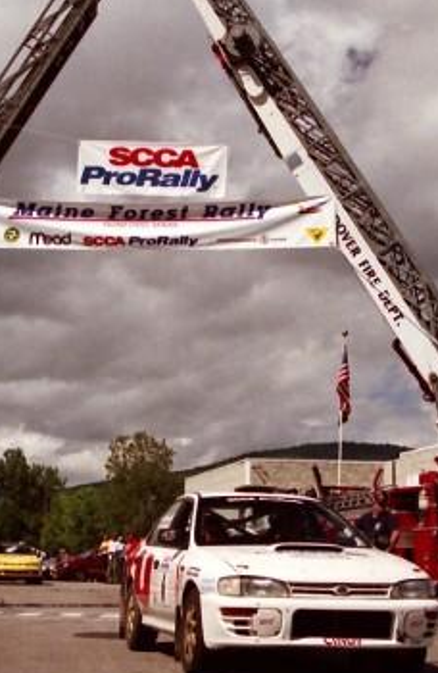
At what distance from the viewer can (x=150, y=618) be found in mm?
11326

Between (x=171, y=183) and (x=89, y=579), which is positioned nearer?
(x=171, y=183)

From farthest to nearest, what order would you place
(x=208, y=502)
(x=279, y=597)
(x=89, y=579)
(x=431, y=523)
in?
(x=89, y=579)
(x=431, y=523)
(x=208, y=502)
(x=279, y=597)

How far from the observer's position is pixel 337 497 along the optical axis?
23221 mm

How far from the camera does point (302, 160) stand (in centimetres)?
1873

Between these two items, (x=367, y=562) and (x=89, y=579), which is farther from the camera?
(x=89, y=579)

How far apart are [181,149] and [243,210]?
1.22 metres

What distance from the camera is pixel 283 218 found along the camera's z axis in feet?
59.5

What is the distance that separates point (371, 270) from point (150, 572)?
8064mm

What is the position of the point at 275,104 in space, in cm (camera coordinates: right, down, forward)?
(85, -349, 1919)

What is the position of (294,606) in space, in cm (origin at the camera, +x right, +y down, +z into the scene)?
(52, 186, 873)

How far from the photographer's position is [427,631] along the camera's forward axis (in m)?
8.99

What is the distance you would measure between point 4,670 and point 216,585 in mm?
2278

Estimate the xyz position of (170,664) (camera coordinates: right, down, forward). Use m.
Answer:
(-0.41, 2.75, 10.66)

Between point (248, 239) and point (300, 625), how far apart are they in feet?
32.5

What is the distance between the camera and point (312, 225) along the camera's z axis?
18.2 metres

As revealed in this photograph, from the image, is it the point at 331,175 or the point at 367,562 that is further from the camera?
the point at 331,175

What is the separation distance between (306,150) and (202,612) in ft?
36.0

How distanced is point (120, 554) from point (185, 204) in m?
26.2

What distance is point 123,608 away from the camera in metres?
12.8

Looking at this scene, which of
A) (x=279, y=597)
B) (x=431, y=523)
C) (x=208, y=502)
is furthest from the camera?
(x=431, y=523)

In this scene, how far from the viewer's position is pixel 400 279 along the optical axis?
59.8 feet

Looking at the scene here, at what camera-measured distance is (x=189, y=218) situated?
1805 centimetres
